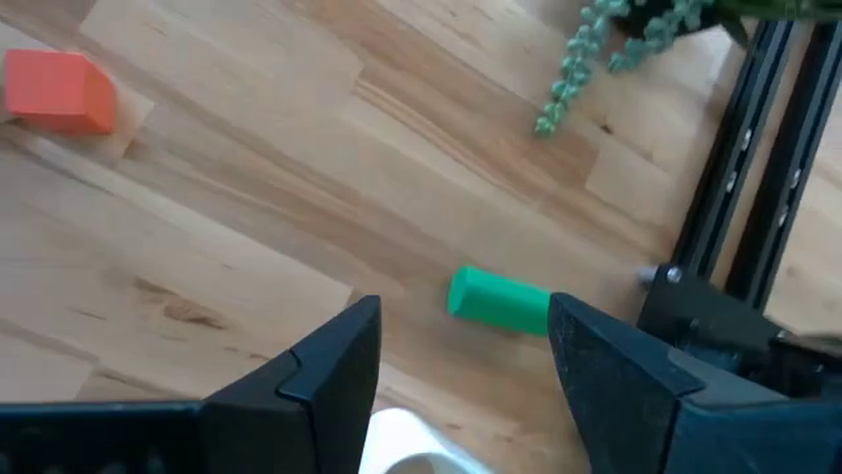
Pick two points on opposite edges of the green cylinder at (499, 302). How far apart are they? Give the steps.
Physical span ≈ 3.0 cm
Edge pixels: (493, 325), (506, 277)
Span in pixels = √((506 − 493)² + (325 − 277)²) = 50 px
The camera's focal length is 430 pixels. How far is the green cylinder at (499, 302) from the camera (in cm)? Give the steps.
Distance from the camera = focal length × physical span ÷ span in pixels = 430 × 3.0 ÷ 50 = 25.8 cm
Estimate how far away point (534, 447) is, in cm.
28.3
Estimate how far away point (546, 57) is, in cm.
30.0
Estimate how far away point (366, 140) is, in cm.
26.4
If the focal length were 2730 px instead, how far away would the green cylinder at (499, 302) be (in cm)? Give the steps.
Distance from the camera = focal length × physical span ÷ span in pixels = 2730 × 3.0 ÷ 50 = 163.8 cm
